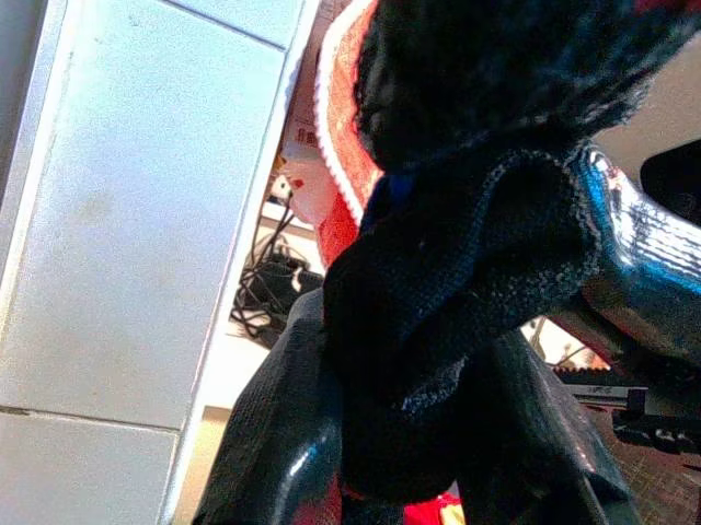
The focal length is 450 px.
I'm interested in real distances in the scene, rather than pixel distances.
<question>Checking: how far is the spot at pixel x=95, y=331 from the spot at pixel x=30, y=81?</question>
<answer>5.8 in</answer>
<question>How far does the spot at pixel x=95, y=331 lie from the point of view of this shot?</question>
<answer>11.1 in</answer>
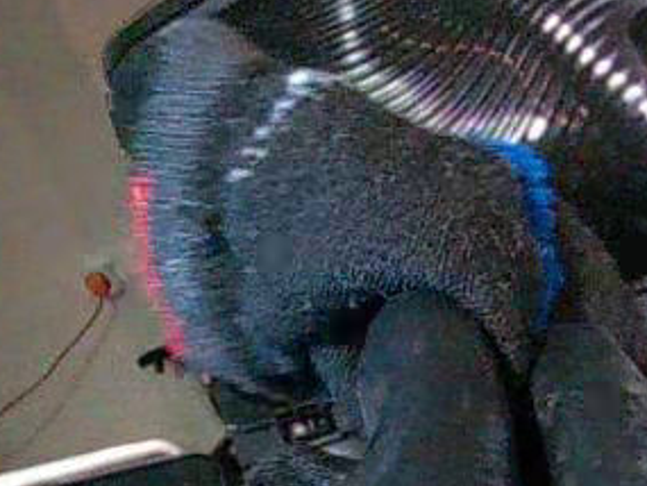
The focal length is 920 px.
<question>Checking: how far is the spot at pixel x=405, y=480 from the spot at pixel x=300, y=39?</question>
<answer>29.6 in</answer>
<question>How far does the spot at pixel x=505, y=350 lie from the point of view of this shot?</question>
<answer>3.2 in</answer>
